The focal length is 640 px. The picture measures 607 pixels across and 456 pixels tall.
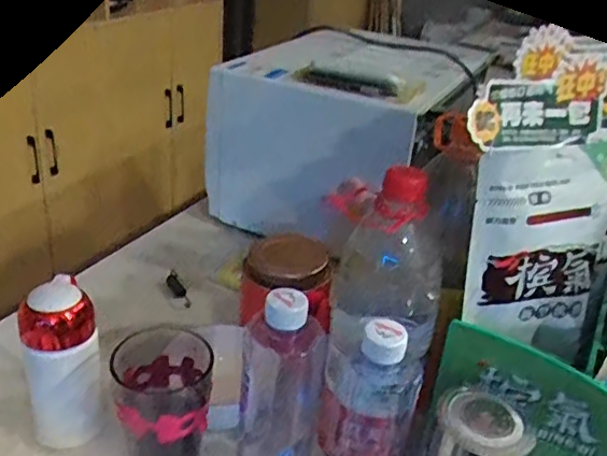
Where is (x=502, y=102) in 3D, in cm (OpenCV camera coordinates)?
(14.3, -9.0, 46.2)

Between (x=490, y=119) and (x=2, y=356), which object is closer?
(x=490, y=119)

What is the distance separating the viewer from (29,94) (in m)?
1.771

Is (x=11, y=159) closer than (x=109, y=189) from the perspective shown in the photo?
Yes

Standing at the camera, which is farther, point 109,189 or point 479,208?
point 109,189

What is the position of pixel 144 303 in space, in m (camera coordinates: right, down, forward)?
(-0.214, 0.102, 0.864)

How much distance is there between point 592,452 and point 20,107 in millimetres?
1683

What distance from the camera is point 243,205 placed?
1023 millimetres

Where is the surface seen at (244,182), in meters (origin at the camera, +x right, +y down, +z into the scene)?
(-0.091, -0.071, 0.994)

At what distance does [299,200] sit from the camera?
97.0 cm

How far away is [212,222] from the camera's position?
104.7 centimetres

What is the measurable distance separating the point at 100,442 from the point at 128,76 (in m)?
1.653

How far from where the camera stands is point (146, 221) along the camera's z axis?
2.293 metres

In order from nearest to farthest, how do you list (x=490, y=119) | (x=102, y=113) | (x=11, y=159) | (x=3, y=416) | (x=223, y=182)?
(x=490, y=119), (x=3, y=416), (x=223, y=182), (x=11, y=159), (x=102, y=113)

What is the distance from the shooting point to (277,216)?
3.317 ft

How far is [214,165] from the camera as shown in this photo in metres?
1.004

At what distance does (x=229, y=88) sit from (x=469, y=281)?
551 mm

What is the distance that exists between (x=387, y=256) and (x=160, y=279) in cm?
45.2

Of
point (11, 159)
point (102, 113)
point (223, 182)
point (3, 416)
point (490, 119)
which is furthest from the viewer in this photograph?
point (102, 113)

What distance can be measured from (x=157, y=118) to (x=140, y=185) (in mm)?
239

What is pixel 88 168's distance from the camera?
2.158m

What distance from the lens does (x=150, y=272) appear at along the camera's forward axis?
0.901 m

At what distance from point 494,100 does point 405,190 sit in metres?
0.090
